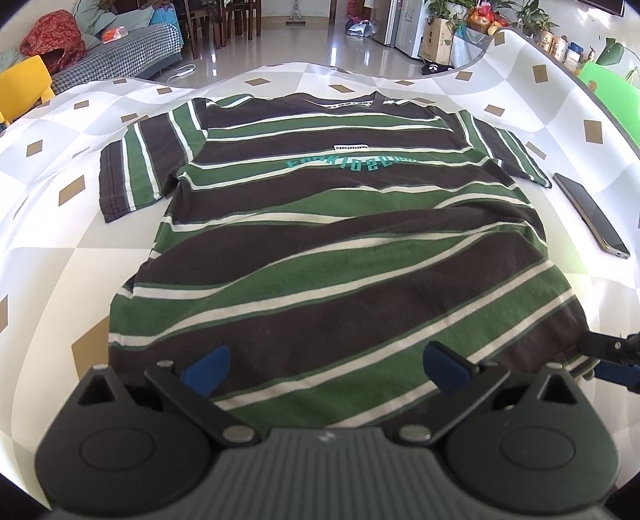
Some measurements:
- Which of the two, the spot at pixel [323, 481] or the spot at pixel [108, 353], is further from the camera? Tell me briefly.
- The farther one is the spot at pixel [108, 353].
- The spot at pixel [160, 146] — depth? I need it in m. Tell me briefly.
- About 0.287 m from the camera.
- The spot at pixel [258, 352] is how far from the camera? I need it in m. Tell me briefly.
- The depth is 0.160 m.
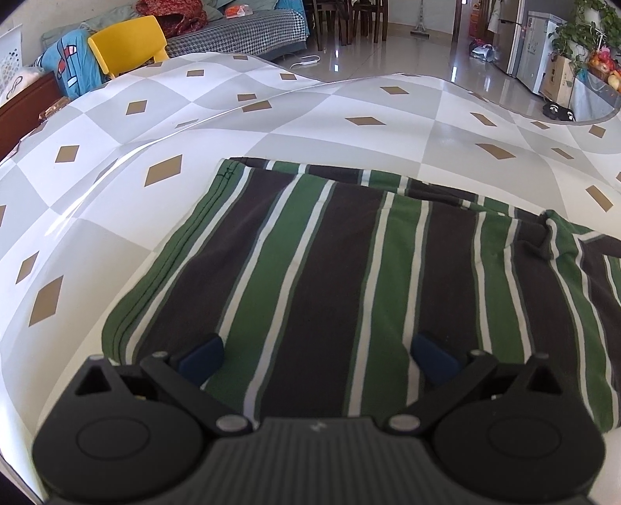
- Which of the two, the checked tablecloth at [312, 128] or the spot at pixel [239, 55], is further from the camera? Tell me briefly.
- The farther one is the spot at pixel [239, 55].
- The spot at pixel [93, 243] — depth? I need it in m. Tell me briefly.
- About 0.223 m from the camera.
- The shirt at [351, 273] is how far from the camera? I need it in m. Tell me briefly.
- The depth is 0.174 m.
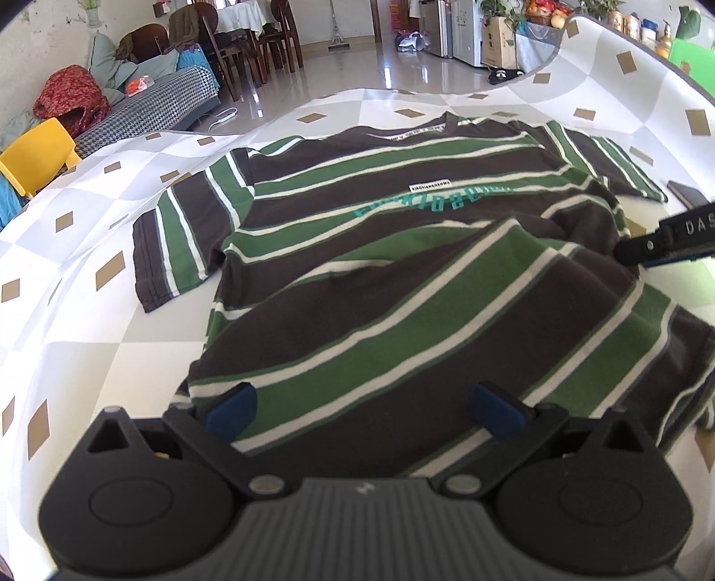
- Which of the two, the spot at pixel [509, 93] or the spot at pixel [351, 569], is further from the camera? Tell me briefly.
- The farther one is the spot at pixel [509, 93].
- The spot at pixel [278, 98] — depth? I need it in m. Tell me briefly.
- About 1.718 m from the camera.
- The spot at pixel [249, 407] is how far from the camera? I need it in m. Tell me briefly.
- The depth is 0.129 m.
